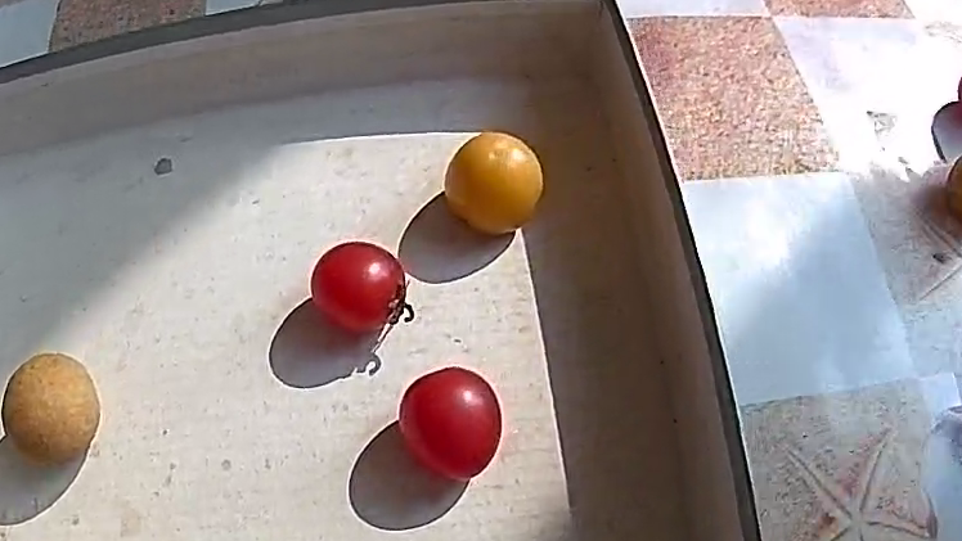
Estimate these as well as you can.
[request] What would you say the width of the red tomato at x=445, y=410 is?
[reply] The width across the red tomato at x=445, y=410 works out to 22 mm.
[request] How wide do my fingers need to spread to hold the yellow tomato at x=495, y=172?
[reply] The yellow tomato at x=495, y=172 is roughly 23 mm across.
